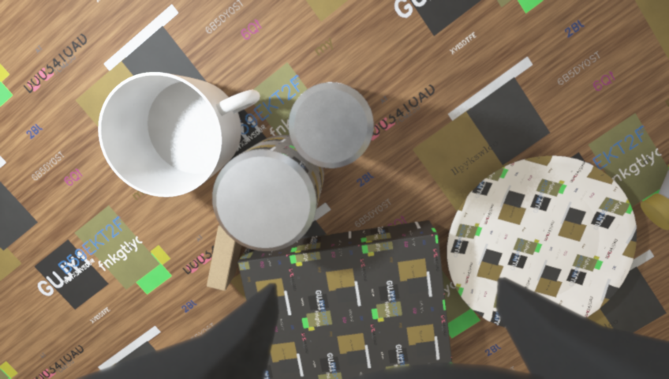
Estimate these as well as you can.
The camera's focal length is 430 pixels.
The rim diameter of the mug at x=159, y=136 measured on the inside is 9.1 cm.
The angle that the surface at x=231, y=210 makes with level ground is 0°.
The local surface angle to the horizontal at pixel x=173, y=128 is 0°.
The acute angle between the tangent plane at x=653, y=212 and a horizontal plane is 89°.
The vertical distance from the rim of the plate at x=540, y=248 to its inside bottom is 1.0 cm.
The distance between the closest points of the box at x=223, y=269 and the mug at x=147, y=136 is 4.2 cm.
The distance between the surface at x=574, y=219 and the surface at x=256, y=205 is 30.1 cm.
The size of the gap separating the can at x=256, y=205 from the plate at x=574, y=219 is 12.5 cm.
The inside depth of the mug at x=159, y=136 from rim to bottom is 7.3 cm.
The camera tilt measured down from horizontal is 77°.
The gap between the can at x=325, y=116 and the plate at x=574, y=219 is 11.4 cm.
